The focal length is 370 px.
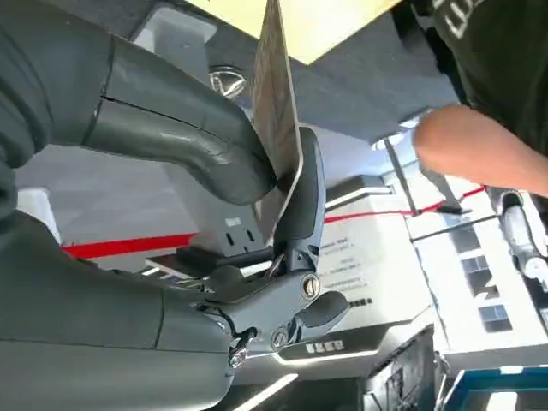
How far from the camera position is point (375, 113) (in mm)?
3125

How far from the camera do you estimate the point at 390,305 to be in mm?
4948

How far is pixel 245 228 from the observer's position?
4.447 feet

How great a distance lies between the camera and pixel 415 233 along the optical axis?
216.69 inches

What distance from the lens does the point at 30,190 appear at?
2584mm

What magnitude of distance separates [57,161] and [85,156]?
16.7 cm

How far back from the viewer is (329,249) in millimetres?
5384

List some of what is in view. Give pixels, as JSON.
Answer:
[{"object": "card", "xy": [276, 104]}]

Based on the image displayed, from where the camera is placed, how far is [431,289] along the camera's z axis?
5.343 metres

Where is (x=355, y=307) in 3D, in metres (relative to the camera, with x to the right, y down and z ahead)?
(1.146, 1.439, 5.195)

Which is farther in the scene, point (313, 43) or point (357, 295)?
point (357, 295)

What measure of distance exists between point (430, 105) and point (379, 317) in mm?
2968

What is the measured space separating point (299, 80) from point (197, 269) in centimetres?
146.8

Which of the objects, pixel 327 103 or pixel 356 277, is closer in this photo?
pixel 327 103

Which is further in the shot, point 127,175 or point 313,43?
point 127,175

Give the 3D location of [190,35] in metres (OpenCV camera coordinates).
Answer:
(-0.342, -0.696, 1.513)

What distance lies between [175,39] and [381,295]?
14.505 ft

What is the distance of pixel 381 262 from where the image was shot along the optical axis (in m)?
4.992
